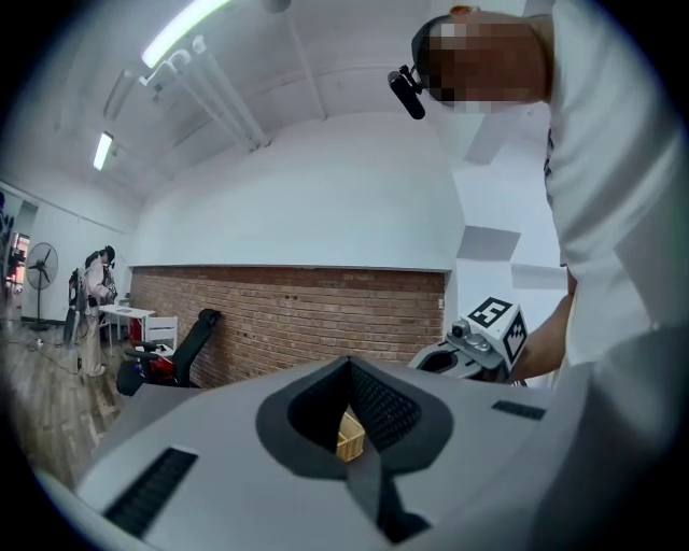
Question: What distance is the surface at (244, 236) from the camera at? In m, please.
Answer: ~1.19 m

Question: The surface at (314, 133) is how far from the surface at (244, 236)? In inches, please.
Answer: ~47 in

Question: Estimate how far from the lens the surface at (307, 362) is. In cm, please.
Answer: ~109 cm

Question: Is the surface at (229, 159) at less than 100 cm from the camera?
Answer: no

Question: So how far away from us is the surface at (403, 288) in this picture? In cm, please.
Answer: ~106 cm

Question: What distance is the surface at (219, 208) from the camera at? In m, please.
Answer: ~1.33 m

